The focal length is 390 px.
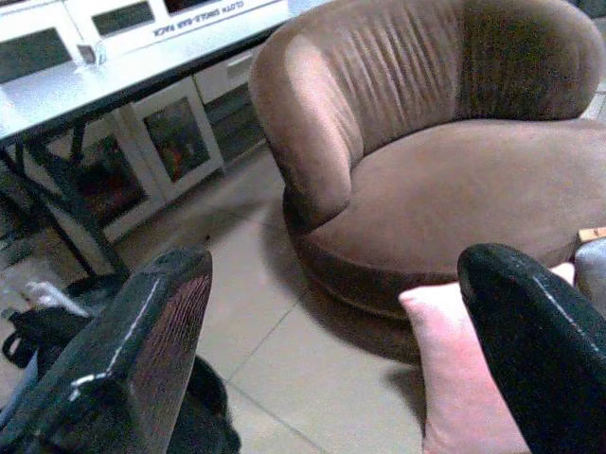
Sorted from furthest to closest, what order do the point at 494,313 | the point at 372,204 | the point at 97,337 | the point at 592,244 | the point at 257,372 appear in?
1. the point at 257,372
2. the point at 372,204
3. the point at 592,244
4. the point at 494,313
5. the point at 97,337

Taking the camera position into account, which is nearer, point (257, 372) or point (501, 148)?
point (501, 148)

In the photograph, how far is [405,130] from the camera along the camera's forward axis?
103.3cm

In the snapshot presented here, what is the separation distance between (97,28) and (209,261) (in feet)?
5.196

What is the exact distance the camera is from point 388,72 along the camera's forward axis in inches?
38.23

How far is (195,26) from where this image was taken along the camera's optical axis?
3.961 ft

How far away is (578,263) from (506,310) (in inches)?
27.16

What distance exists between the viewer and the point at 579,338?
0.206 feet

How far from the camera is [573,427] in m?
0.063

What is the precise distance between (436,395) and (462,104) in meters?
0.749

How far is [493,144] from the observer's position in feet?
2.826

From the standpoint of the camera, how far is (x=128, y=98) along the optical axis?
0.768 m

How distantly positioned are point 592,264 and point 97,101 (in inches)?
35.22

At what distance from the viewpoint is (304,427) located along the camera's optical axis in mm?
856

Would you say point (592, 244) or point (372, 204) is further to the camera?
point (372, 204)

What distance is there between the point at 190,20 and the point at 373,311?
3.377 feet

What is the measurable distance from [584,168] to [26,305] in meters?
1.337

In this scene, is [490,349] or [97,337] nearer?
[97,337]

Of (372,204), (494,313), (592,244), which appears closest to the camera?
(494,313)

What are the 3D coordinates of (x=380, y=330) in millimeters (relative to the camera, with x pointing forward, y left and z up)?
(880, -169, -236)

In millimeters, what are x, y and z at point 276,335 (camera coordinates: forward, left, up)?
(1063, 77, -298)

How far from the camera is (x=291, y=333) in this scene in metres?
1.057

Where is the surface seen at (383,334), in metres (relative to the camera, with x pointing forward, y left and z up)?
(0.876, -0.177, -0.244)
